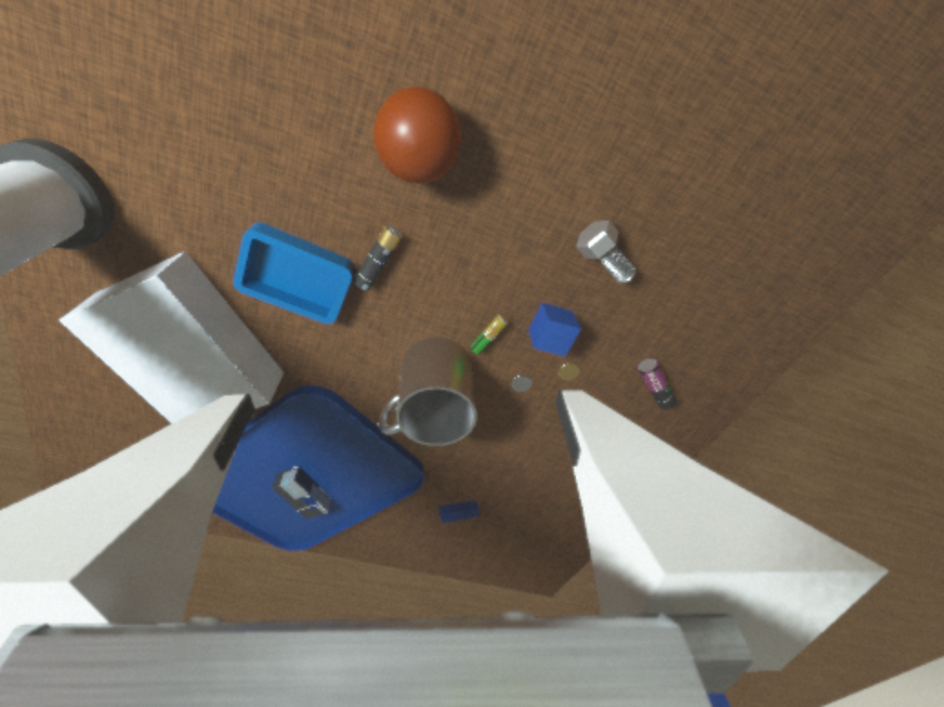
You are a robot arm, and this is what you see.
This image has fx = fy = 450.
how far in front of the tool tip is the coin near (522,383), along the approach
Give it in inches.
13.0
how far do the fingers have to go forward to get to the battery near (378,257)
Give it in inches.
12.3
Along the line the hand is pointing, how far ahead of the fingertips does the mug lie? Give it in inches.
11.9
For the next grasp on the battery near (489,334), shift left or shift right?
right
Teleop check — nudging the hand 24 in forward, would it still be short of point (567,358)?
no
